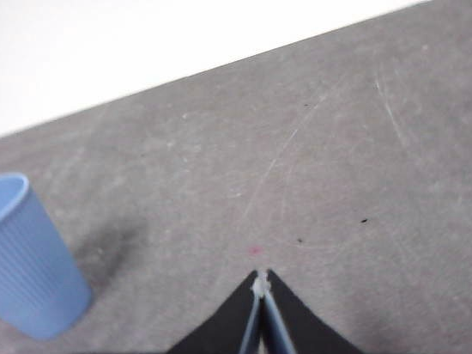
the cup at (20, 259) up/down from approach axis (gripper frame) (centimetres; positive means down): 5.1
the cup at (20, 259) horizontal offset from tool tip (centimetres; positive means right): -15.7
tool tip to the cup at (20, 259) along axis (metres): 0.107
